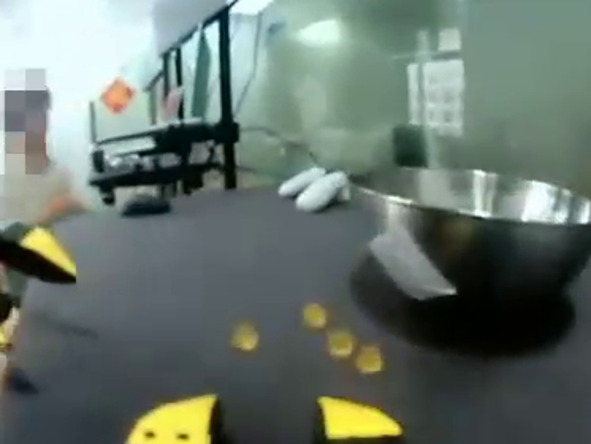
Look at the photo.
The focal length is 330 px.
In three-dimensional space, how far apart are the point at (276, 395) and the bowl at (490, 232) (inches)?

5.2 inches

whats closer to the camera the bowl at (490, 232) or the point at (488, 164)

The bowl at (490, 232)

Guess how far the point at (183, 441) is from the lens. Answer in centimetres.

6.9 centimetres

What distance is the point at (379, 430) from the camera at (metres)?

0.079 metres

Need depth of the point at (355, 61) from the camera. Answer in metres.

0.816 metres

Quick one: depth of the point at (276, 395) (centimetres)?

15.1 centimetres

